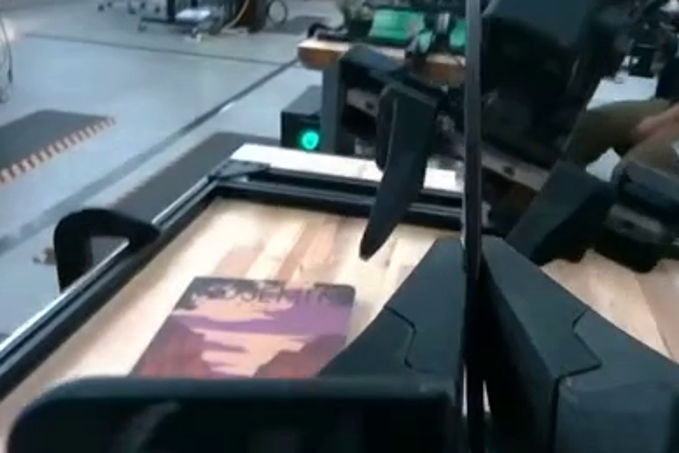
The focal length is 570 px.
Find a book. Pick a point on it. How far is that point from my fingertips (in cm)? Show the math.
Where the fingertips would meet: pixel (474, 264), depth ≈ 11.0 cm
Book: pixel (249, 327), depth ≈ 47.3 cm
Forward = object depth - fingertip depth = 47.3 - 11.0 = 36.3 cm
Right of the fingertips ≈ -15.5 cm
Down from the fingertips ≈ 11.7 cm
Total distance = sqrt(forward^2 + right^2 + down^2) = sqrt(36.3^2 + (-15.5)^2 + 11.7^2) = 41.2 cm
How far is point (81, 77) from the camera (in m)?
3.920
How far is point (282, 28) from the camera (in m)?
5.689
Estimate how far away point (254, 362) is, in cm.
43.7
